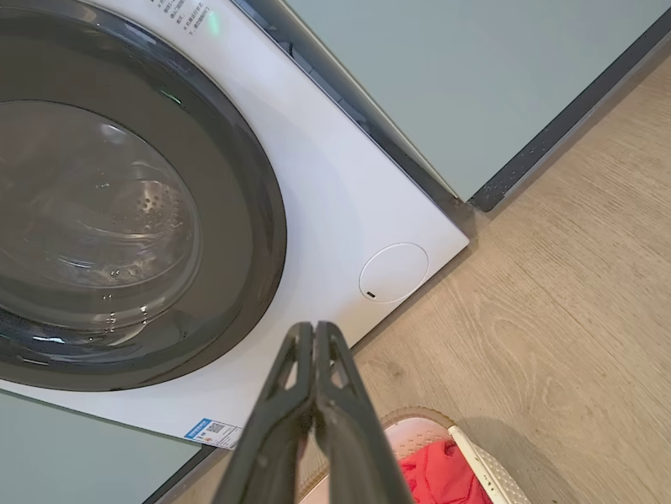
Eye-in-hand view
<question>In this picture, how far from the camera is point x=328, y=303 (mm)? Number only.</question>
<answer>635</answer>
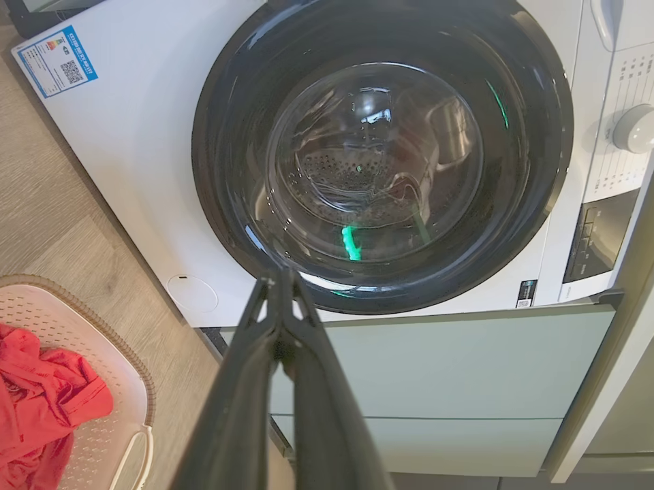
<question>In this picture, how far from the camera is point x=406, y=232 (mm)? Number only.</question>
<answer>538</answer>
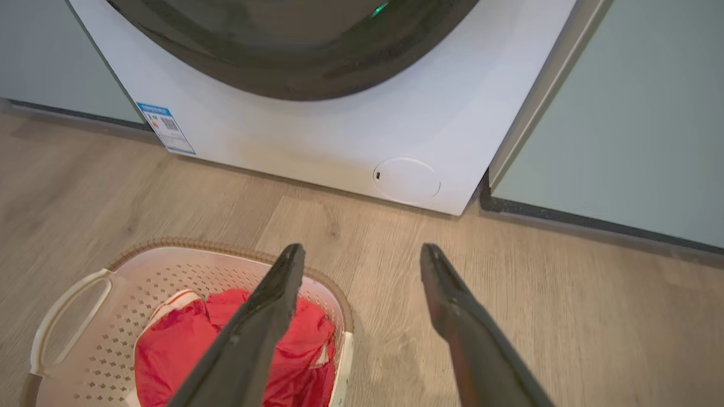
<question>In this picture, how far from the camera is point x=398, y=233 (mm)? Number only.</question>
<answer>532</answer>
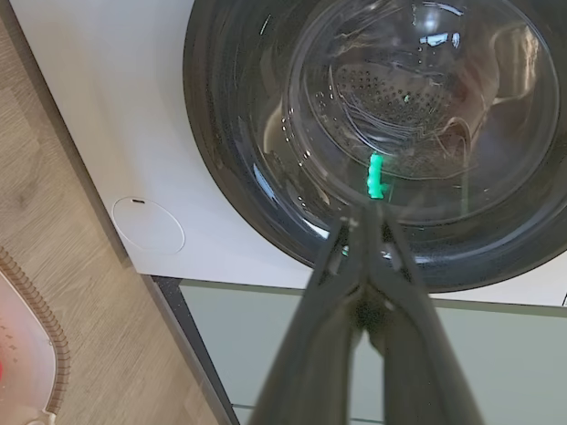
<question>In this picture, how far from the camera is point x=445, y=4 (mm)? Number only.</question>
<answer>387</answer>
